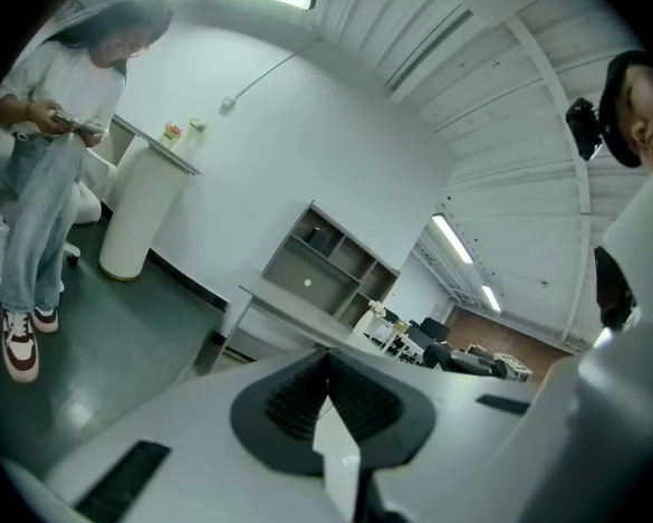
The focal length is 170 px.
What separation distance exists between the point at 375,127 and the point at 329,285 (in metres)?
1.438

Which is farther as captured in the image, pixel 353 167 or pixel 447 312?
pixel 447 312

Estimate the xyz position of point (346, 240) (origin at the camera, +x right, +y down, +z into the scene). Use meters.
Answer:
(0.152, -0.158, 1.268)

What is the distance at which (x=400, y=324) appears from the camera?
3.106 metres

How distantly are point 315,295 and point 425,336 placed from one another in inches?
103.62

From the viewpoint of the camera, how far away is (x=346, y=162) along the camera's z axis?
1222mm

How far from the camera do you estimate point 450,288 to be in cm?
445.1

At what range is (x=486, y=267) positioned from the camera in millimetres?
2825

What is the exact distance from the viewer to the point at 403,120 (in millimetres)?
1307

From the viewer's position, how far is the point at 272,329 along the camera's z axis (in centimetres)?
116.6

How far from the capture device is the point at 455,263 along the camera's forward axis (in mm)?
3538

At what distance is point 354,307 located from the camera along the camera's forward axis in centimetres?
135.0

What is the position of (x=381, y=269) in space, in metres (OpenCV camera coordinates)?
(0.457, 0.069, 1.362)

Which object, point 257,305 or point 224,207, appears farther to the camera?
point 224,207

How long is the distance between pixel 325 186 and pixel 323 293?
816mm

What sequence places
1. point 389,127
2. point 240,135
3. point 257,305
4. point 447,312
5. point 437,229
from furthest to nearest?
point 447,312
point 437,229
point 389,127
point 240,135
point 257,305

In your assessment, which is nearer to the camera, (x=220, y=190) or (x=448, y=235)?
(x=220, y=190)

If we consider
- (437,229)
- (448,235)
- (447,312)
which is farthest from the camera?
(447,312)

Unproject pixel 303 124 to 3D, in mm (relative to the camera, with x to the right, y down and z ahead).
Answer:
(-186, -1061, 1100)

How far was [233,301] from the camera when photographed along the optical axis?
111.8cm

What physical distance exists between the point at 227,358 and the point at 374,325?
12.691 ft

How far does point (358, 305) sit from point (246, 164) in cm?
138.2

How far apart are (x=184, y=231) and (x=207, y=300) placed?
511mm
